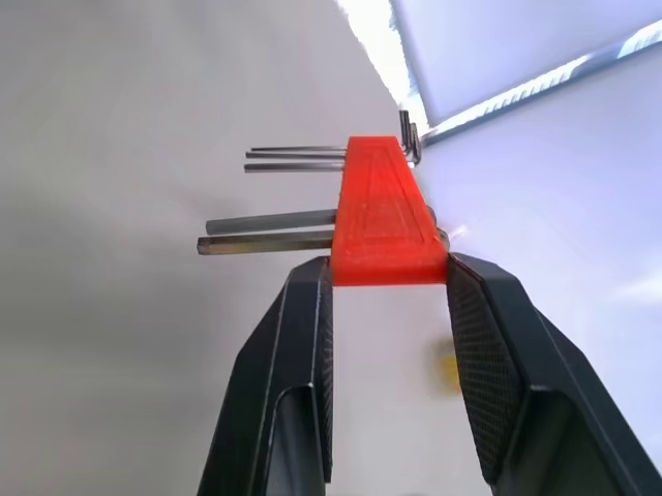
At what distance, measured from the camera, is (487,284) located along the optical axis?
0.074 meters

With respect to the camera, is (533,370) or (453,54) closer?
(533,370)

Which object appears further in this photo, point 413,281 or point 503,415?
point 413,281

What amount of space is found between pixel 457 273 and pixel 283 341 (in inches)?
1.64

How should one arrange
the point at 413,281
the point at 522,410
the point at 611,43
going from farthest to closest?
the point at 611,43 > the point at 413,281 > the point at 522,410

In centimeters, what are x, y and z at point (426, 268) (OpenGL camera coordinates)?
(2.3, -0.5, -9.5)

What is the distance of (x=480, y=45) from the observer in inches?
35.37

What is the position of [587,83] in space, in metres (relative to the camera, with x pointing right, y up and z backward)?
(0.551, 0.348, -0.849)

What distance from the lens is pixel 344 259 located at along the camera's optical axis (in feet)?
0.315

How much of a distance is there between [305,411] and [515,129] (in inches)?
38.50

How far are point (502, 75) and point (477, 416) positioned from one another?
3.303ft

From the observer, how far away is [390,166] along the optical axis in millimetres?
131

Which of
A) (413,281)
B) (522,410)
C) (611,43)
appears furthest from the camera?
(611,43)

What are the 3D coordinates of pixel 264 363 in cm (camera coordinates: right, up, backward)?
(-1.0, -1.8, -6.5)

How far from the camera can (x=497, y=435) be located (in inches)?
2.58

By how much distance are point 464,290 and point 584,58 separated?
3.337 feet

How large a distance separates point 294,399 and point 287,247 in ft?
0.193

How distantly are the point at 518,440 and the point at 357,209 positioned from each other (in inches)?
2.65

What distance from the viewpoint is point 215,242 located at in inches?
4.50

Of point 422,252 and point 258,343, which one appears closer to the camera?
point 258,343

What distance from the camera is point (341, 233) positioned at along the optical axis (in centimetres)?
10.3

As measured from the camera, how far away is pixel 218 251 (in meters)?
0.115

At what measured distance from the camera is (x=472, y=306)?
3.05 inches
